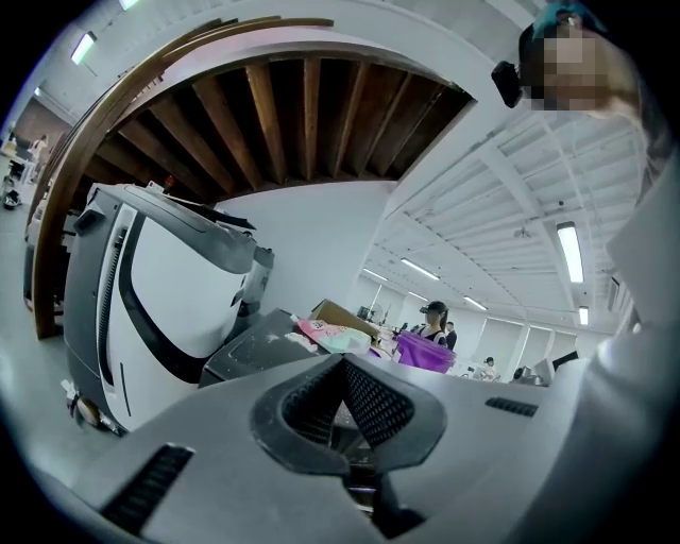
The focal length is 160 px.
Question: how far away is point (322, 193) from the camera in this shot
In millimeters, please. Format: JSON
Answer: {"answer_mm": 1550}

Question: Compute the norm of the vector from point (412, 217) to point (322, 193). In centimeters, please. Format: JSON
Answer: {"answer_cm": 155.9}

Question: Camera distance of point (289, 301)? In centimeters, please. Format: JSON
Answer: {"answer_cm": 149.1}

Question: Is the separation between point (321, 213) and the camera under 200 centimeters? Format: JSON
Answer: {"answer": true}

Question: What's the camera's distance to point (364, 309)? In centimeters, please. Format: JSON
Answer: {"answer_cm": 491.1}

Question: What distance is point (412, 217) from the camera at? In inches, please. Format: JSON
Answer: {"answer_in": 92.2}

